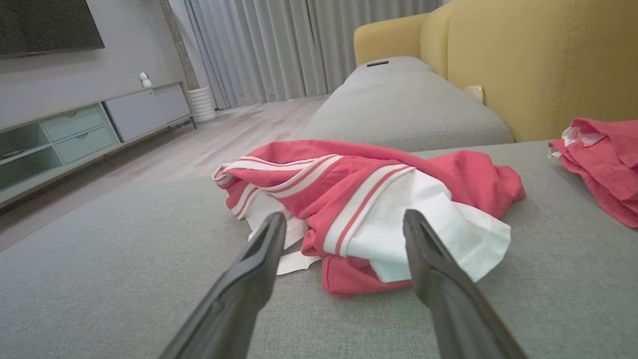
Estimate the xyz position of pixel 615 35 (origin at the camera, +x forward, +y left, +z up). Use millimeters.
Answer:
(444, -499, 246)

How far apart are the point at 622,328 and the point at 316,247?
0.20 m

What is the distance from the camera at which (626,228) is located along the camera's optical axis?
0.21 meters

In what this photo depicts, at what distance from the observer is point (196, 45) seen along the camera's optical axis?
3942mm

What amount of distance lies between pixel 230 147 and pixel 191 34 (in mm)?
2477

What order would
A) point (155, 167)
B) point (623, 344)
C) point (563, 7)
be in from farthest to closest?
point (155, 167) → point (563, 7) → point (623, 344)

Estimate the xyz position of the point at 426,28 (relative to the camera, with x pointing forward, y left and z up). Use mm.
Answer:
(2192, -814, 1143)

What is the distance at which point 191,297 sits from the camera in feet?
0.83

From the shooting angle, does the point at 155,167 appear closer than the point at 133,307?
No

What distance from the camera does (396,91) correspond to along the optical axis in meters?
1.00

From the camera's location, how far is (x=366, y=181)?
0.789 feet

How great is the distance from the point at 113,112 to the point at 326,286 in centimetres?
265.8

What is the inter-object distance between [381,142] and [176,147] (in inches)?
92.30

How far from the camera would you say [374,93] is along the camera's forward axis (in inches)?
40.19

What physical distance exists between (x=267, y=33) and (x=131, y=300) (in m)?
4.03

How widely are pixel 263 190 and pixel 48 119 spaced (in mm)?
2270

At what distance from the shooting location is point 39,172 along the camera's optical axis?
1839mm

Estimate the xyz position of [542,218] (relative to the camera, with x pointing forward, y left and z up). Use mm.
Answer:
(244, -202, -35)

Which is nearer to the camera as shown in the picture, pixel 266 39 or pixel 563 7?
pixel 563 7

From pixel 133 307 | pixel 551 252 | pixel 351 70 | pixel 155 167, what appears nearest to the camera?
pixel 551 252

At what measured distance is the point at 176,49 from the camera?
339.4 cm

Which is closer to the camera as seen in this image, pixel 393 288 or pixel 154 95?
pixel 393 288

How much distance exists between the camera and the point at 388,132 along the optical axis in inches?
27.20
